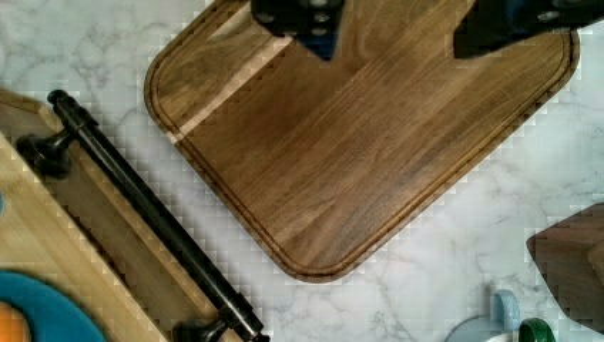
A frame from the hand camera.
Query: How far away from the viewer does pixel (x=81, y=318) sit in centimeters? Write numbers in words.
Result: thirty-two centimetres
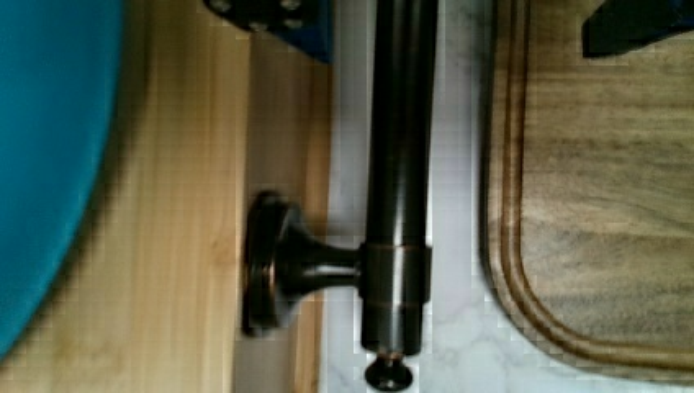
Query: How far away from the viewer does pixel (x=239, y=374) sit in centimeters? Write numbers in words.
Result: fifteen centimetres
